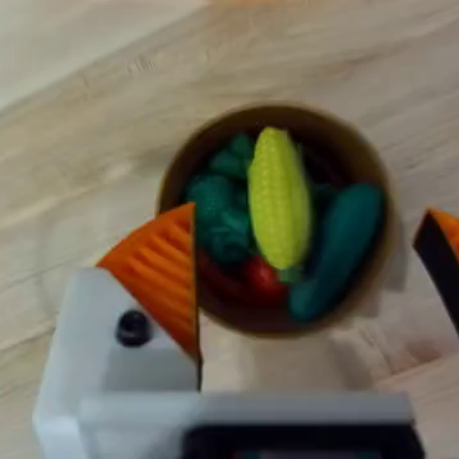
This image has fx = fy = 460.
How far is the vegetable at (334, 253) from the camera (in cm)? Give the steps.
Physical span ≈ 8.7 cm
Endpoints: (301, 320), (369, 184)
Span in pixels = √((369 − 301)² + (320 − 184)²) = 152 px
Distance = focal length × physical span ÷ span in pixels = 460 × 8.7 ÷ 152 = 26.3 cm
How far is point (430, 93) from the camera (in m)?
0.37
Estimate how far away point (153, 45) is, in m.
0.40
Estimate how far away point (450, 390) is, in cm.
34.4
